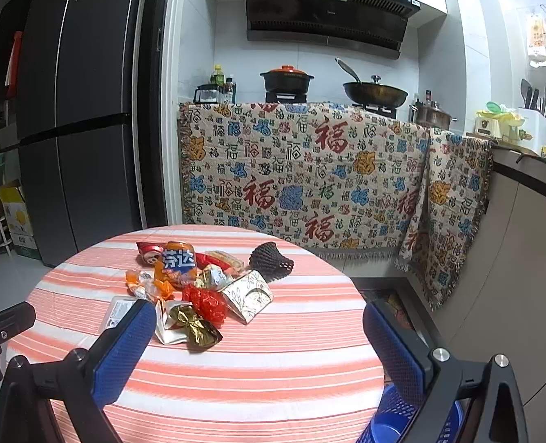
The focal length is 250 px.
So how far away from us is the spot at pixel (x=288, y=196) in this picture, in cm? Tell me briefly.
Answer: Around 83.3 centimetres.
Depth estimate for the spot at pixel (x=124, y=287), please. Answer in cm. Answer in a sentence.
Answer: I'd estimate 33.0 centimetres.
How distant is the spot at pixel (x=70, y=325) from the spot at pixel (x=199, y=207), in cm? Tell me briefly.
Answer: Roughly 64.6 centimetres.
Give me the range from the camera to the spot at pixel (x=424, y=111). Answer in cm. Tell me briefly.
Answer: 78.8 centimetres or so.
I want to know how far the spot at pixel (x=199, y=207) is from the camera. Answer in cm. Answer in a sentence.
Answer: That's 84.0 centimetres.
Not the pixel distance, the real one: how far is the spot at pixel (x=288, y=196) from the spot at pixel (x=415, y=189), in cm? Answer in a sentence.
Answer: I'd say 48.6 centimetres.
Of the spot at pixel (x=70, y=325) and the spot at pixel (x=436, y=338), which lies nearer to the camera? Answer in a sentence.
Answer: That would be the spot at pixel (x=70, y=325).
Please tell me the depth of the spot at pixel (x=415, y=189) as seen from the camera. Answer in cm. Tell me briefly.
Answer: Approximately 82.4 centimetres.
